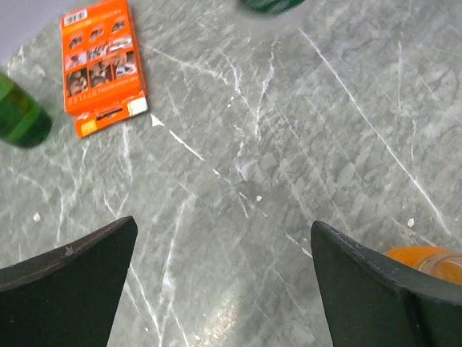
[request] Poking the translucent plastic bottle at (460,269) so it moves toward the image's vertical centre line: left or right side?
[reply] right
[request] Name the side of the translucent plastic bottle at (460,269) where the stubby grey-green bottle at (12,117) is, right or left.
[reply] left
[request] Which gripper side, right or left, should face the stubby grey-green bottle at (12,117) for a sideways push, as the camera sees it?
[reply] left
